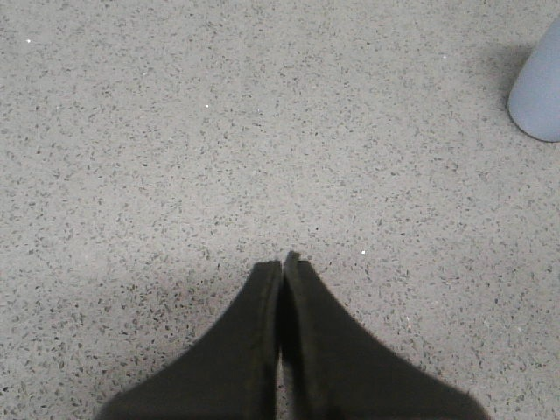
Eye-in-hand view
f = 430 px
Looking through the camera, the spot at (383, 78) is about 0.333 m away.
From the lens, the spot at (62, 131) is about 0.278 m away.
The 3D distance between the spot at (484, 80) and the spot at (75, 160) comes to 0.308 m.
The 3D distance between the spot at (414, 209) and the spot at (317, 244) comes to 0.072 m.
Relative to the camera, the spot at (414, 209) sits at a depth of 0.284 m.
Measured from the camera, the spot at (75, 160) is 0.270 m away.
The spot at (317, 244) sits 0.265 m from the camera.
